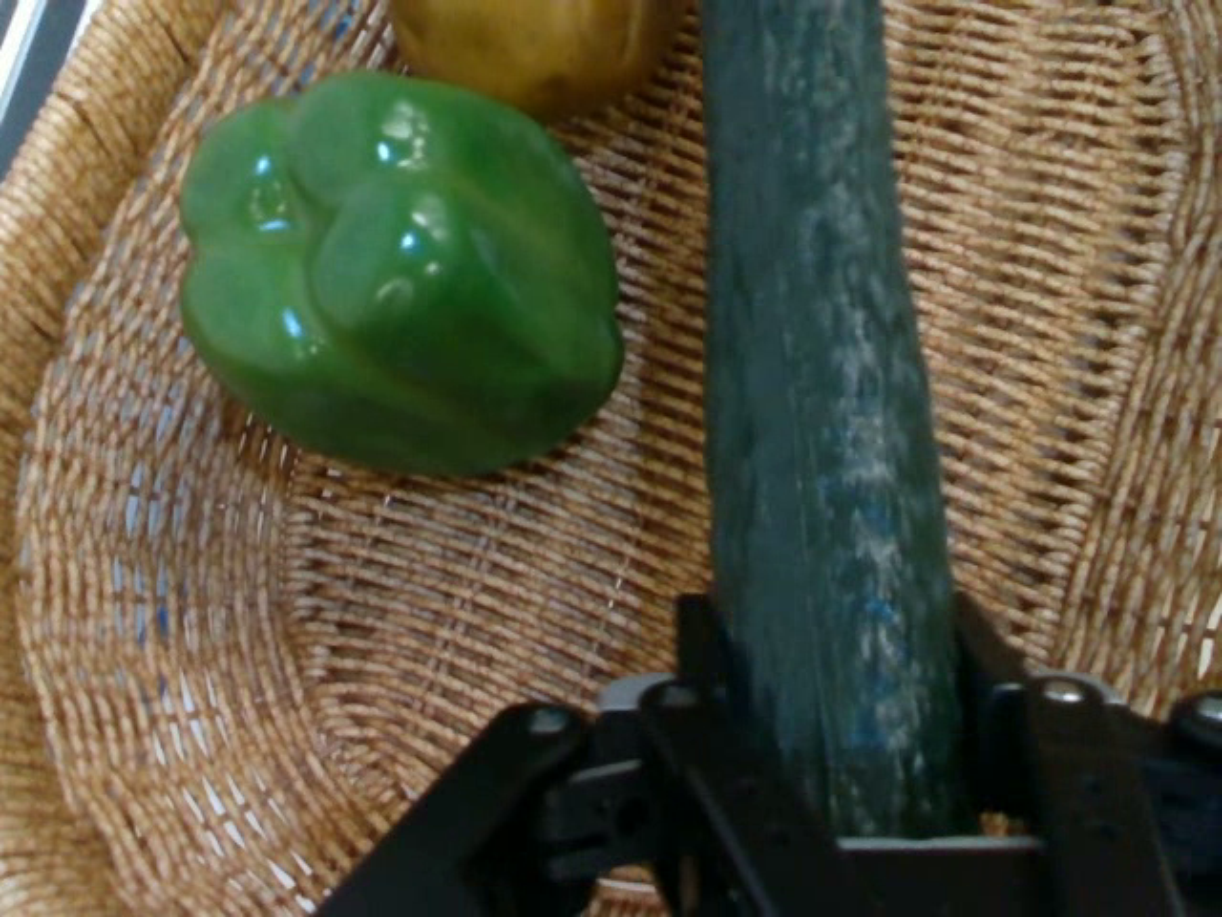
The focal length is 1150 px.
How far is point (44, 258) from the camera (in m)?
0.23
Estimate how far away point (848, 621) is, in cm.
14.7
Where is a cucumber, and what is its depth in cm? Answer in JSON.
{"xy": [825, 419], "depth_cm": 15.5}
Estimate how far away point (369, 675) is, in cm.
26.2
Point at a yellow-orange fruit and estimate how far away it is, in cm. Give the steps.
Pixel: (522, 42)
Opposite edges: (401, 62), (657, 62)
Apparent span = 657 - 401 = 256 px
Physical span ~ 5.9 cm
Distance = focal length * physical span / apparent span = 1150 * 5.9 / 256 = 26.5 cm
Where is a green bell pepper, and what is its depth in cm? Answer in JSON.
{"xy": [403, 277], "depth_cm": 19.4}
